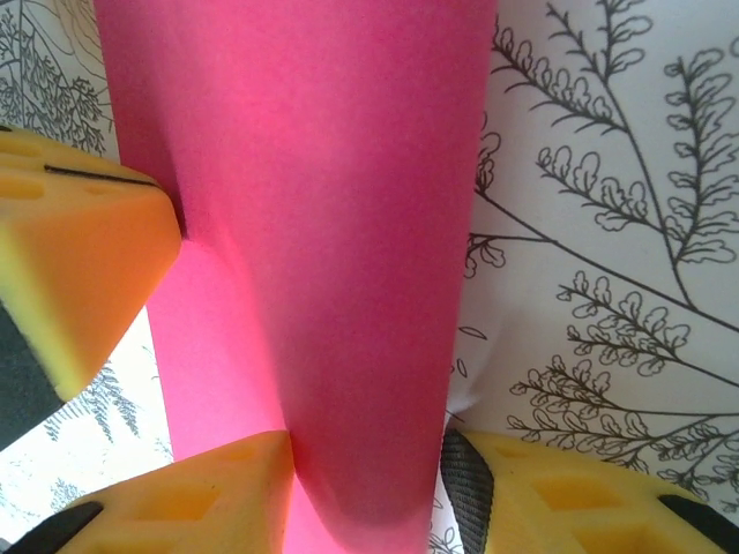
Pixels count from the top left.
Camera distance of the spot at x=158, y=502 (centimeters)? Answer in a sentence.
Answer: The depth of the spot at x=158, y=502 is 6.7 cm.
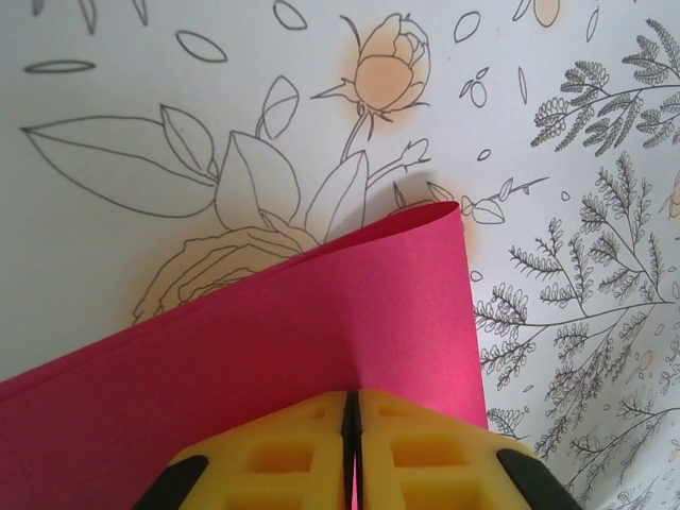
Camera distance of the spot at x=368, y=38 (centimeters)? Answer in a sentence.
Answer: The depth of the spot at x=368, y=38 is 7.5 cm.
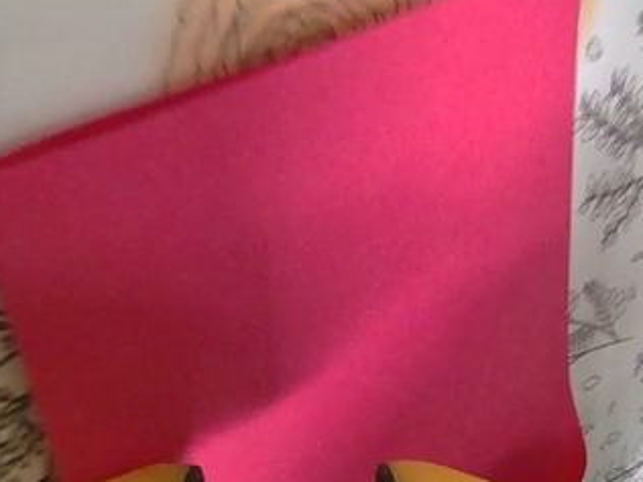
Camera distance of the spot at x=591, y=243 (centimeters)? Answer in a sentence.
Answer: The depth of the spot at x=591, y=243 is 14.9 cm.
